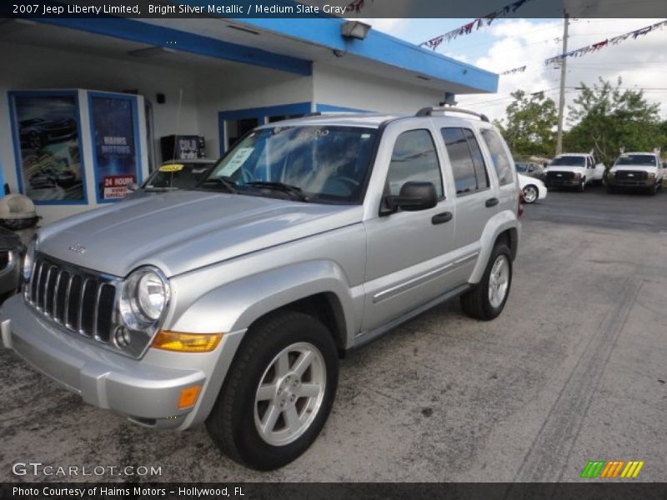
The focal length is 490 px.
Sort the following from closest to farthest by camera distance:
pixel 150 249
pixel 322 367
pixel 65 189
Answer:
pixel 150 249 < pixel 322 367 < pixel 65 189

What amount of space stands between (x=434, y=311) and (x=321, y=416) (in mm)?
2706

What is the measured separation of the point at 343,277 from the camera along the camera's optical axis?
293cm

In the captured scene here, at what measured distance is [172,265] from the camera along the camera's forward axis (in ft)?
7.36

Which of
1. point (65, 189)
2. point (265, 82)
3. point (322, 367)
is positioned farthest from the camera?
point (265, 82)

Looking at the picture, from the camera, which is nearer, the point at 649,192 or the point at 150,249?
the point at 150,249

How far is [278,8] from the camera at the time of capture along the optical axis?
26.3ft

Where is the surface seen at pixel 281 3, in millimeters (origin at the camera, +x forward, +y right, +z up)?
(7980, -845, 3997)

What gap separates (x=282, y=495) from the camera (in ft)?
8.17

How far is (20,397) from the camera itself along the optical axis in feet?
11.2

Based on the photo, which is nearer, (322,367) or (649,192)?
(322,367)

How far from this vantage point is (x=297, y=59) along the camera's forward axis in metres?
10.6

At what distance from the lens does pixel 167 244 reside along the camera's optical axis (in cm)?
246

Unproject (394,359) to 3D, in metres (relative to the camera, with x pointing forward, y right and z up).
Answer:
(4.11, 0.51, -0.92)

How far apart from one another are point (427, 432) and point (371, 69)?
10.5m

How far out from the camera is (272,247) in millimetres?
2572

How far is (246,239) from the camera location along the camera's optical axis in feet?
8.24

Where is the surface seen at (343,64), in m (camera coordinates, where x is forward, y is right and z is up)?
(11.33, 0.22, 4.27)

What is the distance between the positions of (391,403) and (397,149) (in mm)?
1786

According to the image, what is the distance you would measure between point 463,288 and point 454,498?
2.23 meters

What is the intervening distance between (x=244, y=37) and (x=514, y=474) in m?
8.28

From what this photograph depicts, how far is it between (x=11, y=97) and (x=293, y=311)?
912 centimetres

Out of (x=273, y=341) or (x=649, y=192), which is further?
(x=649, y=192)
